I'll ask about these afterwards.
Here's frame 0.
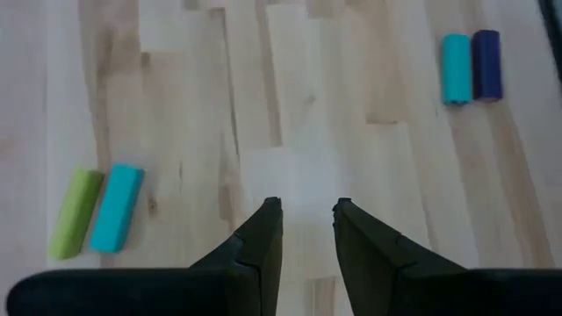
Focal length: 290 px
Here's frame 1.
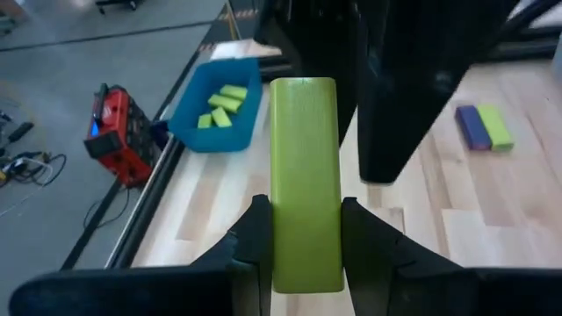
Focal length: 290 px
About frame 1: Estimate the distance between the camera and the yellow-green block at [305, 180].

3.9 inches

